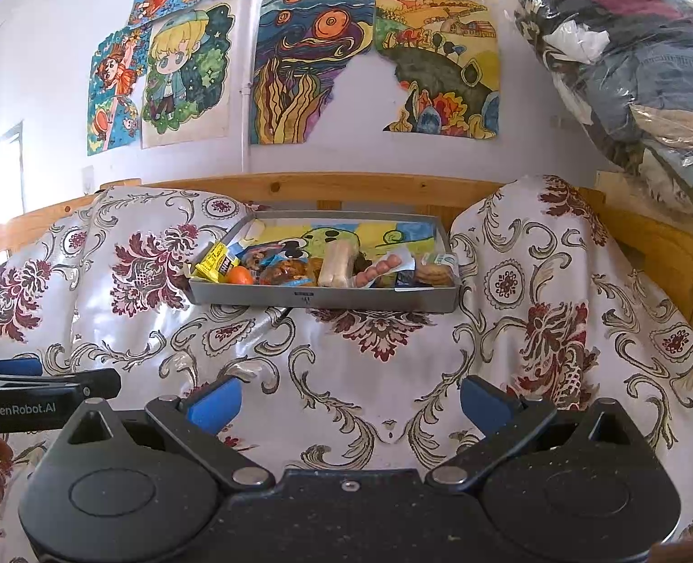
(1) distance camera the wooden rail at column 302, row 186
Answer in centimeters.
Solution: 63.6 centimeters
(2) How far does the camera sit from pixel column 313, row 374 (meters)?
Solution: 0.351 meters
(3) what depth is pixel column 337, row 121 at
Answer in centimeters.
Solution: 64.7 centimeters
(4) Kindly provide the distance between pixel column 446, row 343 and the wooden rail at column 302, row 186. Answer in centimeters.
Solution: 42.7 centimeters
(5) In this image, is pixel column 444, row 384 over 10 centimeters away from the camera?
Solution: yes
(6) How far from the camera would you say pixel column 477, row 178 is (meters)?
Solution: 0.646 meters
